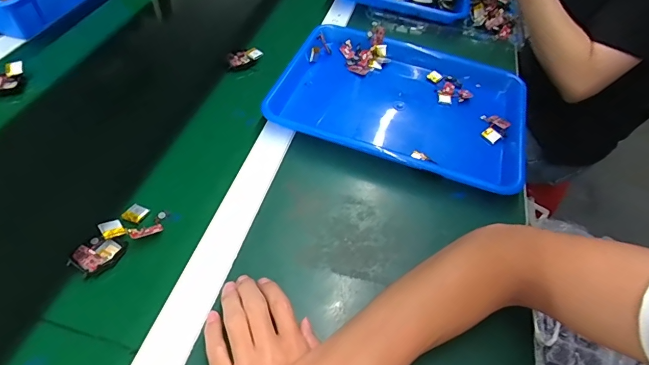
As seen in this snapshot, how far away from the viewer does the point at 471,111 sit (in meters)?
0.567

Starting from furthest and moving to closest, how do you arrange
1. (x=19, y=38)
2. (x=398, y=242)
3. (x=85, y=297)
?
1. (x=19, y=38)
2. (x=398, y=242)
3. (x=85, y=297)

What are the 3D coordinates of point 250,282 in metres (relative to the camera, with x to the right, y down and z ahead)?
(-0.067, 0.090, 0.356)

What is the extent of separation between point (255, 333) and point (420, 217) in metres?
0.231

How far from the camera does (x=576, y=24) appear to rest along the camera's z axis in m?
0.607

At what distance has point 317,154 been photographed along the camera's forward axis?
487 millimetres

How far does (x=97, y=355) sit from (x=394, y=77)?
0.509 meters

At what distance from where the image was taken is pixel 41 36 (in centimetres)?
59.6

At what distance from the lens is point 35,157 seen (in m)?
0.737

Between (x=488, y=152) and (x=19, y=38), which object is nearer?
(x=488, y=152)

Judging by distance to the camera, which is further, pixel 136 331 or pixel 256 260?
pixel 256 260

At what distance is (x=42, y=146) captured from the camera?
0.762 metres

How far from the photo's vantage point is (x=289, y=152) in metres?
0.488

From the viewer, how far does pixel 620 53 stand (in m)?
0.578

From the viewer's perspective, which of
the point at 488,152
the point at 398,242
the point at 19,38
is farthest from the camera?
the point at 19,38

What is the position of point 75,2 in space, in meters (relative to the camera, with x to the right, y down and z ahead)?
(-0.403, -0.290, 0.637)

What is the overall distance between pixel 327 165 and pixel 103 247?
0.252 meters

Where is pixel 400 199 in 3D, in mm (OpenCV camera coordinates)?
(89, 19, 461)

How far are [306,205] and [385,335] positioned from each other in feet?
0.614

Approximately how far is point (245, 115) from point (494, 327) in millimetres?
384

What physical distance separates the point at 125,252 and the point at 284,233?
156 millimetres

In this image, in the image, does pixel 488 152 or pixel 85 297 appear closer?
pixel 85 297

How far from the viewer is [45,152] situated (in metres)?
0.765
